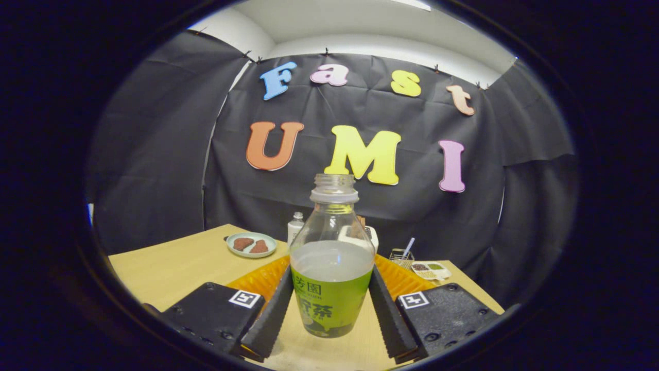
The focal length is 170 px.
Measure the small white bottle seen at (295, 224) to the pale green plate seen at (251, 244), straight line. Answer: 26.5 cm
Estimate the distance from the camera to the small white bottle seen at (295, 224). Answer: 51.3 cm
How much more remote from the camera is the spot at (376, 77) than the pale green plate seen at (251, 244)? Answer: 18.8 cm
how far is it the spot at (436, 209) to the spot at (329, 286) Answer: 78.4 cm
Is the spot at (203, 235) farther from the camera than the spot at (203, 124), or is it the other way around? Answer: the spot at (203, 124)
